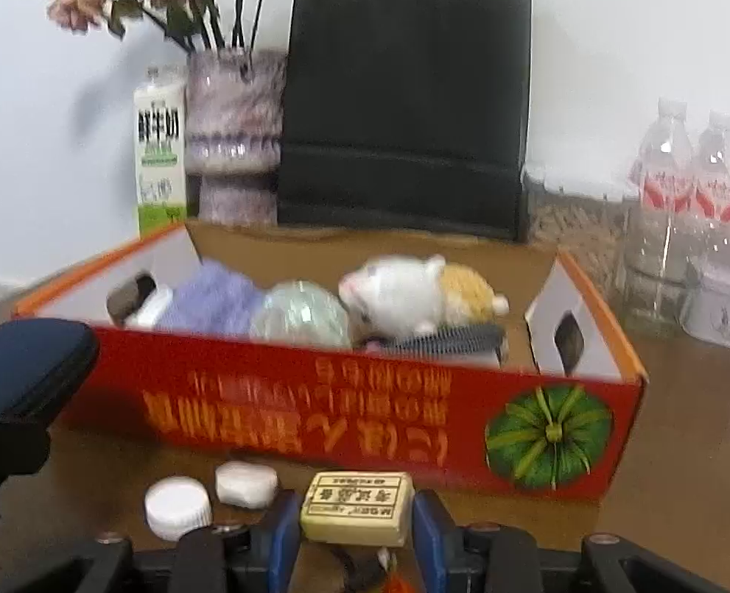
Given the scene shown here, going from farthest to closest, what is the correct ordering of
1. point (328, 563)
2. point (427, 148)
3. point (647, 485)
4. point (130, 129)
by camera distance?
point (130, 129) → point (427, 148) → point (647, 485) → point (328, 563)

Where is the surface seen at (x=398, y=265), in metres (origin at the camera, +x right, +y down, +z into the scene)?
(0.020, -0.019, 0.332)

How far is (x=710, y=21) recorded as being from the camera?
47.1cm

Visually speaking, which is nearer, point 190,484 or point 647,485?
point 190,484

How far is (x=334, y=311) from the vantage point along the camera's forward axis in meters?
0.31

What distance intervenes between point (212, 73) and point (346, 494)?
549 mm

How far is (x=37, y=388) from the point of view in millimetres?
164

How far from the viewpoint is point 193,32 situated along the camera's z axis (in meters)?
0.57

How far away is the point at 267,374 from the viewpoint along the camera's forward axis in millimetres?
240

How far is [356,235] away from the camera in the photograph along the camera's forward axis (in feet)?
1.46

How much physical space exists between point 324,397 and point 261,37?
0.58 metres

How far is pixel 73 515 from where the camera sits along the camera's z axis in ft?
0.70

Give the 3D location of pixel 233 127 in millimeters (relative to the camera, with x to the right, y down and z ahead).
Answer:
(-143, -191, 579)

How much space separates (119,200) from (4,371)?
28.94 inches

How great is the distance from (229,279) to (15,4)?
0.90 metres

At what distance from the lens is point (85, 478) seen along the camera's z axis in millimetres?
240

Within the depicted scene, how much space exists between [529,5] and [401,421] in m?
0.41

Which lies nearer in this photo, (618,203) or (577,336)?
(577,336)

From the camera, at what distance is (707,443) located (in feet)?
0.96

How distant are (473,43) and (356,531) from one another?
0.48 metres

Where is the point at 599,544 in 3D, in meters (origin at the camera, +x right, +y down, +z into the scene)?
(0.041, 0.042, 0.082)

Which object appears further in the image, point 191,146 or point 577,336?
point 191,146

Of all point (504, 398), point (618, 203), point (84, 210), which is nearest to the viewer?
point (504, 398)
